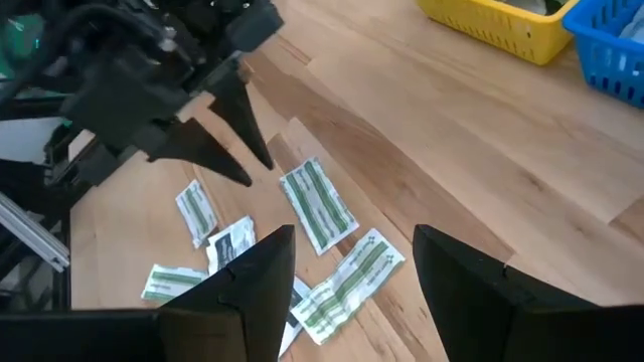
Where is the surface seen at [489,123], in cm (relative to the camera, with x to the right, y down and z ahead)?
(11.5, -4.2, 23.3)

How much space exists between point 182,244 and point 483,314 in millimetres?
334

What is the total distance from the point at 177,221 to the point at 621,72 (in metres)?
0.39

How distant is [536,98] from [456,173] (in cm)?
7.5

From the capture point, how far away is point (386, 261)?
0.23 meters

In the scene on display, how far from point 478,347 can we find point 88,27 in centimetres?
22.6

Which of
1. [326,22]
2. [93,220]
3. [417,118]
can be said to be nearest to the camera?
[417,118]

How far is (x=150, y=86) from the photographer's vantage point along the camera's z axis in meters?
0.17

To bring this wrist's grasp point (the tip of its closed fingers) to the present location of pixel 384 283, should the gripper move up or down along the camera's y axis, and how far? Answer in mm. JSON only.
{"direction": "down", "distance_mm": 51}

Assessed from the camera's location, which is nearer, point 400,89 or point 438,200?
point 438,200

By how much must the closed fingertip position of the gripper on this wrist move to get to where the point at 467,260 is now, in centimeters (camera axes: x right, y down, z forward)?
(2.2, 0.0, -3.3)

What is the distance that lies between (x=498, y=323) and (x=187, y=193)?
368 millimetres

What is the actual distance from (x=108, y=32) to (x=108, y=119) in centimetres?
4.8

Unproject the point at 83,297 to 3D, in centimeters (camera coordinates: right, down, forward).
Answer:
(-30.3, 14.2, 39.5)

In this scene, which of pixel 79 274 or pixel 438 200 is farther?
pixel 79 274

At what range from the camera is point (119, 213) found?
0.43 m

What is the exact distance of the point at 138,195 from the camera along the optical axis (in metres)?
0.43

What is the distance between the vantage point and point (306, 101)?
340 millimetres

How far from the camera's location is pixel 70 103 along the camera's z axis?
159 mm

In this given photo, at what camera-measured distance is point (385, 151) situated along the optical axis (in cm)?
26.7

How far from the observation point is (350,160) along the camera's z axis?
28.1cm

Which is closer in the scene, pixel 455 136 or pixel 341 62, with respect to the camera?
pixel 455 136

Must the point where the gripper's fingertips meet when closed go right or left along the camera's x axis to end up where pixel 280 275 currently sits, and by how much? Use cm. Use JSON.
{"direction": "left", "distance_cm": 2.3}

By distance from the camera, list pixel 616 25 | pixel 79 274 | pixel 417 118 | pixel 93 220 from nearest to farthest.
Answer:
pixel 616 25 < pixel 417 118 < pixel 79 274 < pixel 93 220

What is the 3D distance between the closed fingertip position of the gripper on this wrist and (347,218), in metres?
0.15

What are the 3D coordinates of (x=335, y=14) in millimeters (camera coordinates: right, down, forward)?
(8, -195, 377)

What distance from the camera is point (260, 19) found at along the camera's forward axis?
0.20 metres
